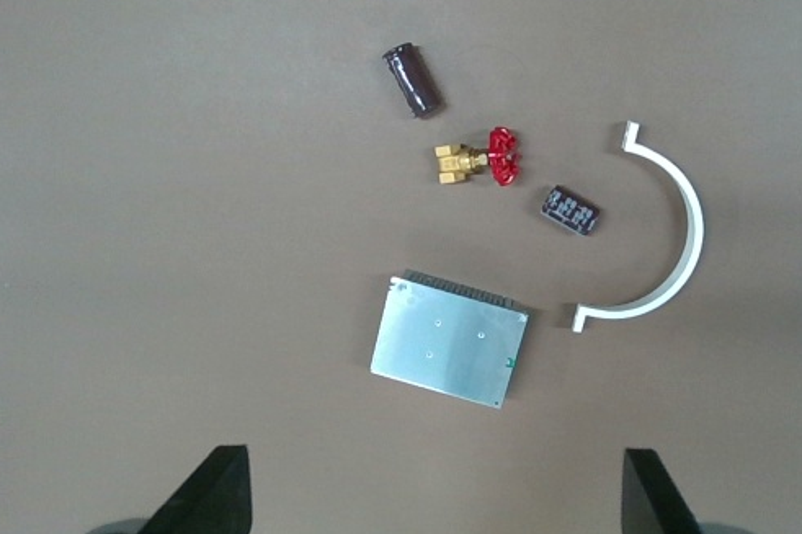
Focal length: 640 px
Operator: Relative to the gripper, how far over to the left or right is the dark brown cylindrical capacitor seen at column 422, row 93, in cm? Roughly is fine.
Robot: left: 4 cm
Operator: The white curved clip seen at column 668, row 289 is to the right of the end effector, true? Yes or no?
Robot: yes
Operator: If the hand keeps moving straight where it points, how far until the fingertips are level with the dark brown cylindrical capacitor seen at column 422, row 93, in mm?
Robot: 410 mm
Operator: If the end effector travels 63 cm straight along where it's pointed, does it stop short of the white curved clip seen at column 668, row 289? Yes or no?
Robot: no
